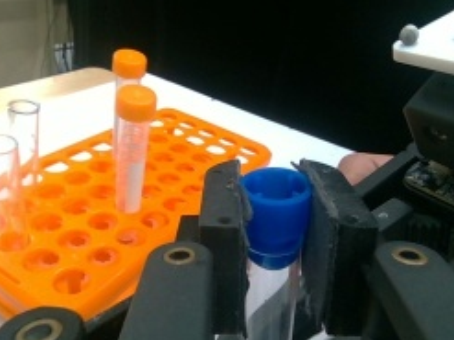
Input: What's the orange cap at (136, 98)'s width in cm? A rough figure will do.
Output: 2
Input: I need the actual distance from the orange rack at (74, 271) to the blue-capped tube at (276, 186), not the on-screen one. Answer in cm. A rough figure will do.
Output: 14
